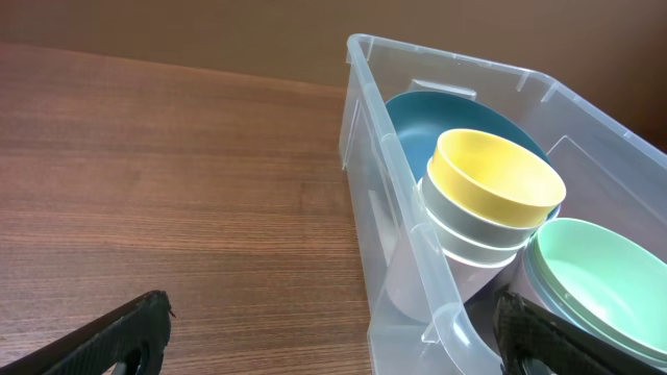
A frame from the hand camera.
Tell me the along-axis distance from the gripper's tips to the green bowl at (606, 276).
roughly 0.156 meters
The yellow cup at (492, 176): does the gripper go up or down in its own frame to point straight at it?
down
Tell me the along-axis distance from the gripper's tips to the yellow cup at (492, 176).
roughly 0.137 meters
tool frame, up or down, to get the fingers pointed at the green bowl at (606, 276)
down
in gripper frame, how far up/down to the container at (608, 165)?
down 0.056 meters
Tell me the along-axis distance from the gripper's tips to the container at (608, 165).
roughly 0.245 meters
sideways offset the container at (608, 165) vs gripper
right 0.277 meters
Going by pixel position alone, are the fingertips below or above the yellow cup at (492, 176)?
below
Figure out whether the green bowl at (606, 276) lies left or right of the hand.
right
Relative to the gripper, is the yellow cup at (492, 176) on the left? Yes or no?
no
